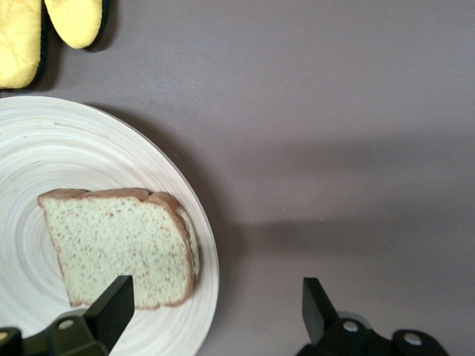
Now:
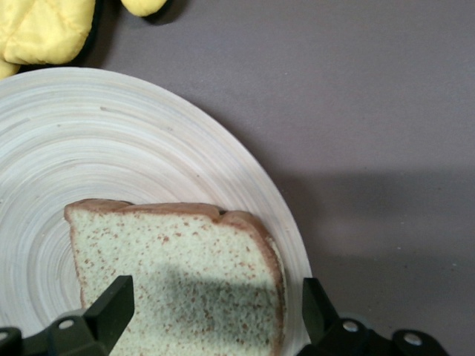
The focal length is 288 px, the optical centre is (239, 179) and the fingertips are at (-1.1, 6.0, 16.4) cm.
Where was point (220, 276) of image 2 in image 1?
[149, 237]
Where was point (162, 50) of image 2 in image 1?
[99, 71]
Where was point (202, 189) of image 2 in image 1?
[135, 178]
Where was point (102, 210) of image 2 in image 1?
[65, 197]
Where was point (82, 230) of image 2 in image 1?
[52, 212]
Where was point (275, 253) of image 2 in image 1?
[184, 219]
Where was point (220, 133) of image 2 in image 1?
[139, 140]
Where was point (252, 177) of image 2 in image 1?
[165, 169]
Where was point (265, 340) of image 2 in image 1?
[182, 276]
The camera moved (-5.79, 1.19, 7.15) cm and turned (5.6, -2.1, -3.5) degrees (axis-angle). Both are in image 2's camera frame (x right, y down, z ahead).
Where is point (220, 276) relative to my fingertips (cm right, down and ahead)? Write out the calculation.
In image 1: (149, 237)
Lens distortion: small
Without the rotation = (149, 237) rotated by (-5.6, 2.1, 3.5) degrees = (154, 261)
Parallax in x = 154 − 220 = -66 px
Pixels from centre = 154 − 239 = -85 px
Depth = (focal length × move right − pixels from centre × move ahead) ÷ parallax = (288 × (-5.79) − (-85) × 7.15) ÷ (-66) = (-1667.52 − (-607.75)) ÷ (-66) = -1059.77 ÷ (-66) = 16.1 cm
Right of the camera = (x − centre x) × depth ÷ focal length = (220 − 239) × 16.1 ÷ 288 = -1.1 cm
Down from the camera = (y − centre y) × depth ÷ focal length = (276 − 179) × 16.1 ÷ 288 = 5.4 cm
Offset = (right, down, depth) − fingertips = (-1.1, 5.4, 16.1) − (-1.1, 6.0, 16.4) = (0.0, -0.6, -0.3) cm
Would closing now pinch that exact spot? yes
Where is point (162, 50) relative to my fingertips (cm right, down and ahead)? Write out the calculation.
In image 1: (99, 71)
Lens distortion: small
Without the rotation = (99, 71) rotated by (-5.6, 2.1, 3.5) degrees = (122, 96)
Parallax in y = 96 − 50 = 46 px
Pixels from centre = 96 − 179 = -83 px
Depth = (focal length × move down − pixels from centre × move ahead) ÷ parallax = (288 × 1.19 − (-83) × 7.15) ÷ 46 = (342.72 − (-593.45)) ÷ 46 = 936.17 ÷ 46 = 20.4 cm
Right of the camera = (x − centre x) × depth ÷ focal length = (162 − 239) × 20.4 ÷ 288 = -5.5 cm
Down from the camera = (y − centre y) × depth ÷ focal length = (50 − 179) × 20.4 ÷ 288 = -9.1 cm
Offset = (right, down, depth) − fingertips = (-5.5, -9.1, 20.4) − (-1.1, 6.0, 16.4) = (-4.4, -15.1, 4.0) cm
Would closing now pinch that exact spot? no
